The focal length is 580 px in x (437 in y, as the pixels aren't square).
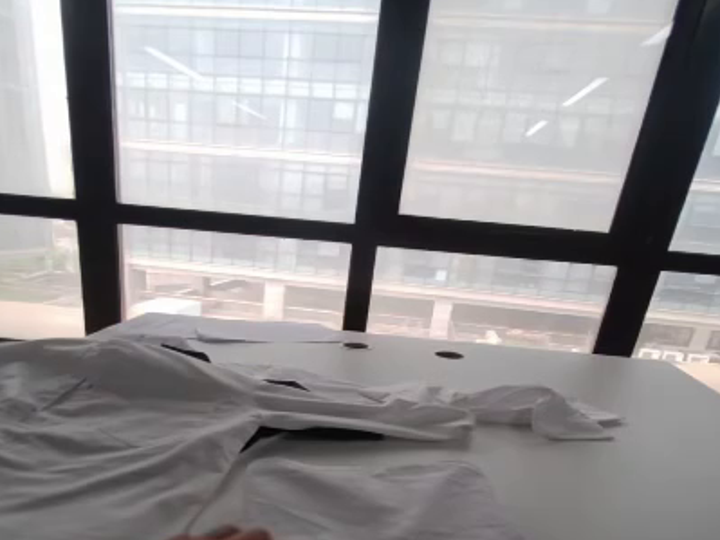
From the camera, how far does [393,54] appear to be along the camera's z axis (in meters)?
1.665

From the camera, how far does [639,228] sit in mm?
1748

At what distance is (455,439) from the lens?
2.325 feet

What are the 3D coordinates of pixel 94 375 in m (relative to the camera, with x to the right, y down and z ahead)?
(-0.351, 0.187, 0.757)

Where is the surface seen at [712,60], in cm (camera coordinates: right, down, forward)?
(95.3, -73.1, 169.1)

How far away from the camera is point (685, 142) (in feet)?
5.657

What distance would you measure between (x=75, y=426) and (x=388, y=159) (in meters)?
1.344

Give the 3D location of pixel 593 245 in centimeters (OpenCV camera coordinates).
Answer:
(72.2, -9.2, 180.5)

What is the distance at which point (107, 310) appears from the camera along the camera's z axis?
6.466 ft

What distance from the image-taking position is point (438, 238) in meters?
1.809

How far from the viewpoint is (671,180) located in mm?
1738

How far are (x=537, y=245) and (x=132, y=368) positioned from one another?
1334 millimetres

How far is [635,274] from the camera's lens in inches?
69.23

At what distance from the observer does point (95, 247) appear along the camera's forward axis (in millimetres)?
1919
